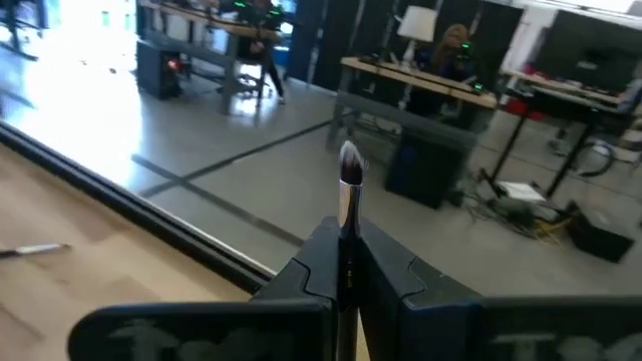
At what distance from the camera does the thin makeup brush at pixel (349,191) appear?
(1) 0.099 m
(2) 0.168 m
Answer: 1
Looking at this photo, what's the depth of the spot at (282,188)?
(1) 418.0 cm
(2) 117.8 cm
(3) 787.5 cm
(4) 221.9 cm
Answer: 4
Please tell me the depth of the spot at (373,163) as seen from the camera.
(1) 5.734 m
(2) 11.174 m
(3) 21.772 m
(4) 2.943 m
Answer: 4
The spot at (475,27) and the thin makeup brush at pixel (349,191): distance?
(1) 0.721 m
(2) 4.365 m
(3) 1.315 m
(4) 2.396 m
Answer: 2
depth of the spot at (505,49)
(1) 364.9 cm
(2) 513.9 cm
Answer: 1
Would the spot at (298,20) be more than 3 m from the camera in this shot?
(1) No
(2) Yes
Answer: 2
